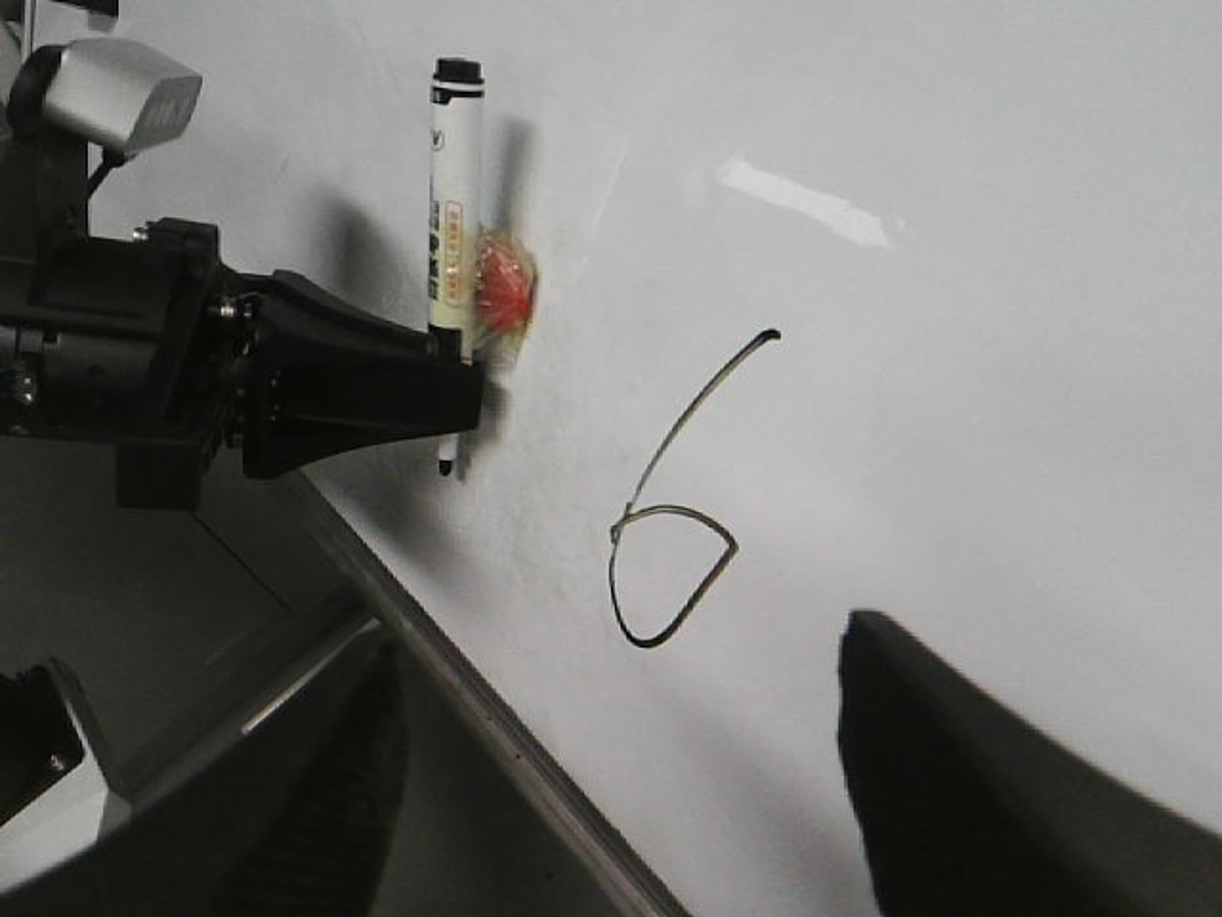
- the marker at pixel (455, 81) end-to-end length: 9 centimetres
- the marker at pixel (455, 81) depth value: 27 centimetres
